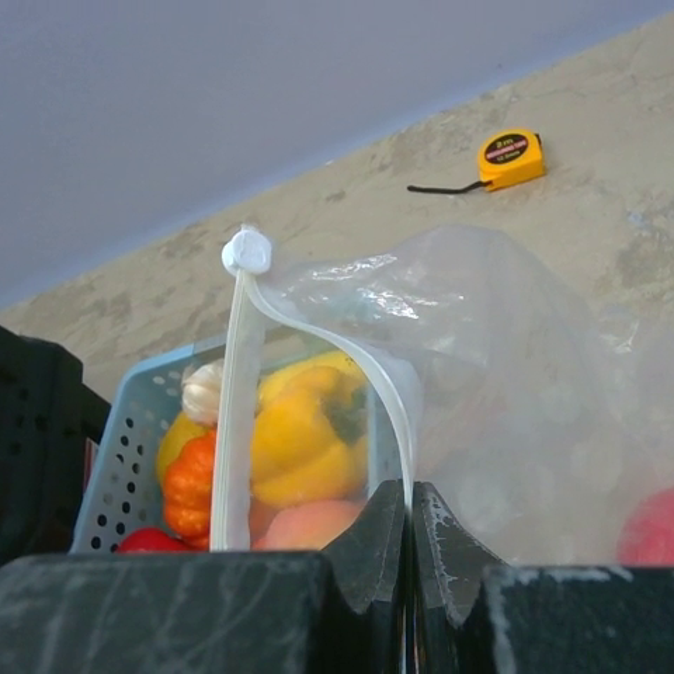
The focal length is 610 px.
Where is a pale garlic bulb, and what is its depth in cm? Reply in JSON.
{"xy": [202, 379], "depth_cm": 40.4}
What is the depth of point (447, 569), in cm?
8.5
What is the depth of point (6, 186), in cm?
68.3
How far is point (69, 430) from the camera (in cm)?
42.4
